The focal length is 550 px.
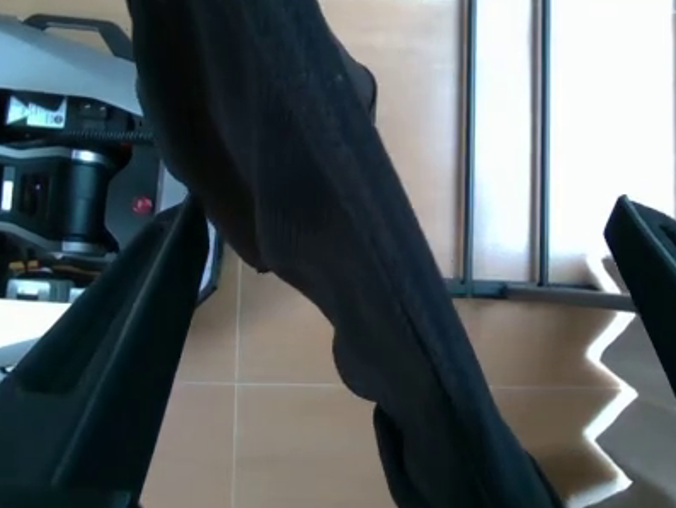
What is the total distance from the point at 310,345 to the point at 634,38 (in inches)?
35.05

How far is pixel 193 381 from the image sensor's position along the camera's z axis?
109.5cm

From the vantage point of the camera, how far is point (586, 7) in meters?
1.056

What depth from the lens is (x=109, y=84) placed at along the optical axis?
0.913m

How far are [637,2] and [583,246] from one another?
1.659 feet

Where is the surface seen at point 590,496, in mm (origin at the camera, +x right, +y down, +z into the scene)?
(500, 481, 1068)

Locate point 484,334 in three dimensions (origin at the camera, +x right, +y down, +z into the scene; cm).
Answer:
(28.8, 15.7, 106.6)

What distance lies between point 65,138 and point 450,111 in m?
0.690

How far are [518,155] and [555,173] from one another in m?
0.081

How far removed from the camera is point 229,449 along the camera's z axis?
43.03 inches

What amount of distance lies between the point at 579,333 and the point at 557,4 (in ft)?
2.149

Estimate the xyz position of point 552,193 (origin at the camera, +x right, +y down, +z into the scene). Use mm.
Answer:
(425, -120, 1062)

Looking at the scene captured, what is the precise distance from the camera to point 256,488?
109.1 centimetres

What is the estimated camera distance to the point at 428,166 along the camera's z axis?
1.076m

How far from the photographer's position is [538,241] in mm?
1066

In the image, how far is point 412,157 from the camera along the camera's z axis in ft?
3.537

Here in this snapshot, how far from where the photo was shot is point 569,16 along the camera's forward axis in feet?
3.467

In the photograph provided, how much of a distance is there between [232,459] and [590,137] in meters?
0.948
